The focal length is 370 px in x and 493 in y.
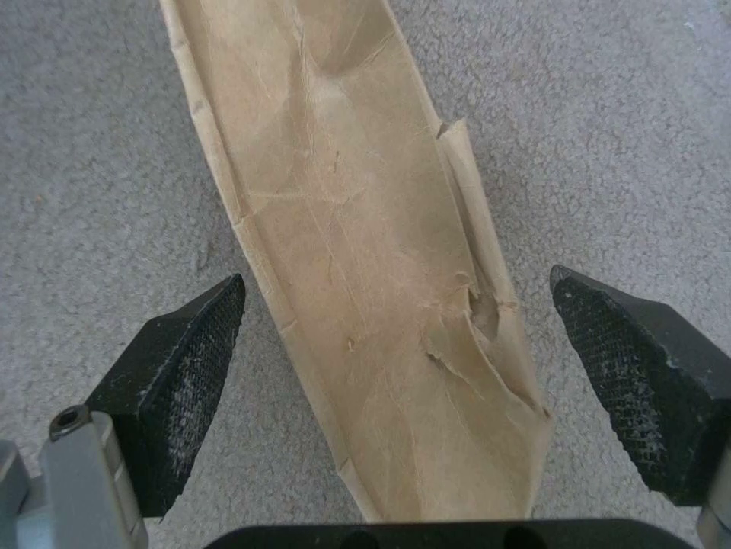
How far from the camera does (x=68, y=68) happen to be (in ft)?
0.560

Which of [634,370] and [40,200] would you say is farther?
[40,200]

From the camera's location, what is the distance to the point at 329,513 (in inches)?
6.85

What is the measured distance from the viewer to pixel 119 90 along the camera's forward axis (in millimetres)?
174

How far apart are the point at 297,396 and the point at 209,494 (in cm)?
5.0

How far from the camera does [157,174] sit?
17.5cm

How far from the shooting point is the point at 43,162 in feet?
0.551

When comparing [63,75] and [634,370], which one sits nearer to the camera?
[634,370]

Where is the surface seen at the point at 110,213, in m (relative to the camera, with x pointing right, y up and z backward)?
(-0.119, 0.023, -0.171)

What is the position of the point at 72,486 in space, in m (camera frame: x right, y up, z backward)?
(-0.050, -0.026, -0.062)

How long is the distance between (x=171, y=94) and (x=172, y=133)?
15 mm

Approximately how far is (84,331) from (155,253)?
0.041 meters

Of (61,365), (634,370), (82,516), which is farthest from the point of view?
(61,365)

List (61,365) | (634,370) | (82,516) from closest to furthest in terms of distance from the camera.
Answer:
(82,516)
(634,370)
(61,365)

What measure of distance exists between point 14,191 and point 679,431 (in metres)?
0.248

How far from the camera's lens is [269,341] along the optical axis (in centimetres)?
17.0

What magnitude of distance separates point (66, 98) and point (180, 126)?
5.1cm

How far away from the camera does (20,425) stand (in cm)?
16.2

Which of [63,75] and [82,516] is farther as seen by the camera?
[63,75]

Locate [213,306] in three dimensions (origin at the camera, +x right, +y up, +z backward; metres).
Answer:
(-0.043, -0.006, -0.103)

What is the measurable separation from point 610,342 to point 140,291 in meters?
0.186

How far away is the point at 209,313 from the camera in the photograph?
10.0 cm

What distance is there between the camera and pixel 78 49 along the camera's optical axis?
17.2 centimetres
